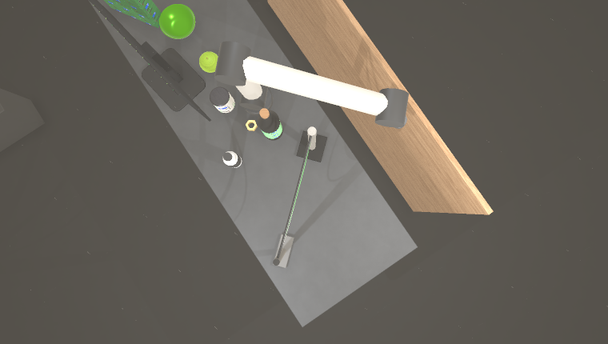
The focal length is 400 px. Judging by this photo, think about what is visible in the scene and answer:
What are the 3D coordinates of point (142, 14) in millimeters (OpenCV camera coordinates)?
(-614, -596, 1529)

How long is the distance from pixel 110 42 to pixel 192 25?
1225 millimetres

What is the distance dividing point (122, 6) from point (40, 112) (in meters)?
1.363

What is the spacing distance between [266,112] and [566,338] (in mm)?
2269

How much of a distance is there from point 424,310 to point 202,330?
51.40 inches

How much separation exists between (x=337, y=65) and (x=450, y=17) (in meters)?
1.034

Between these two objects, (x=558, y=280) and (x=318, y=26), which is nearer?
(x=318, y=26)

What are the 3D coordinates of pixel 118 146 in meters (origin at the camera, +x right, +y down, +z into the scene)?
(-1.131, -0.154, 2.467)

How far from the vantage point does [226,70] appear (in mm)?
1144

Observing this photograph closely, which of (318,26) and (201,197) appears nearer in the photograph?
(318,26)

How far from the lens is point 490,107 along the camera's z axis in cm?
244.3

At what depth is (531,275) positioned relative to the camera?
2.351 metres

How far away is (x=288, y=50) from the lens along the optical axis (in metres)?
2.499

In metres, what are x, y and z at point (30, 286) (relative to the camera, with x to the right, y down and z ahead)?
(-1.624, 0.680, 2.404)

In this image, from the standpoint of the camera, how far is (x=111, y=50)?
2.522m

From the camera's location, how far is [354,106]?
1.234m

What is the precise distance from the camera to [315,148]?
1546 millimetres

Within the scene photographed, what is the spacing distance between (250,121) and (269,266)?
56.0 cm

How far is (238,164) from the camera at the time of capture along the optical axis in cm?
152.7

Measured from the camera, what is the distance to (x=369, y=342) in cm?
233.7

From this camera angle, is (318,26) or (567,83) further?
(567,83)
